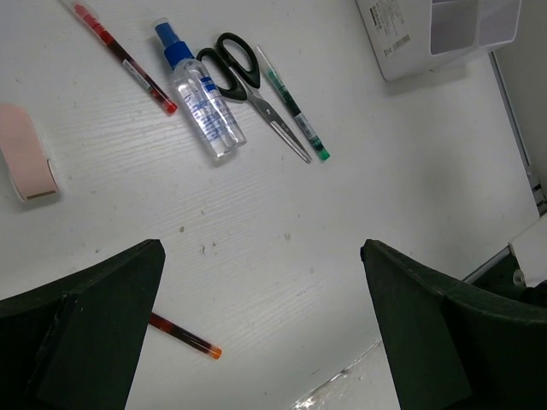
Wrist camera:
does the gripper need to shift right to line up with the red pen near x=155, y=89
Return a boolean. false
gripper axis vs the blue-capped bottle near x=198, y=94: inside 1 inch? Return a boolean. false
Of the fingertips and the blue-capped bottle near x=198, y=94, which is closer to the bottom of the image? the fingertips
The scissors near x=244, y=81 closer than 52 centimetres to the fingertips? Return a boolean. true
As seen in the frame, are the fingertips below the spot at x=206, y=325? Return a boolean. false
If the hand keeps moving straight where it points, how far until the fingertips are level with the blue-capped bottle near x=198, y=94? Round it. 18 centimetres
